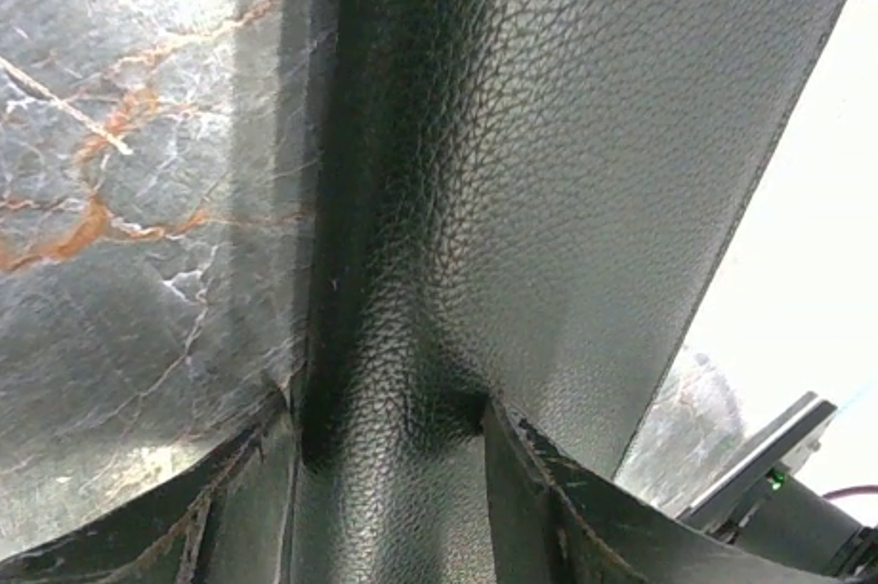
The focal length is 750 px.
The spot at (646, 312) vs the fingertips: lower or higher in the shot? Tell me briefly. The spot at (646, 312) is higher in the shot.
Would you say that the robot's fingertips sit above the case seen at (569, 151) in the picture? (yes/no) No.
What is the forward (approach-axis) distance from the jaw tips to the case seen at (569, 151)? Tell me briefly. The axial distance from the jaws to the case seen at (569, 151) is 2.6 cm.
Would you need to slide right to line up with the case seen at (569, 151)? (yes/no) Yes.
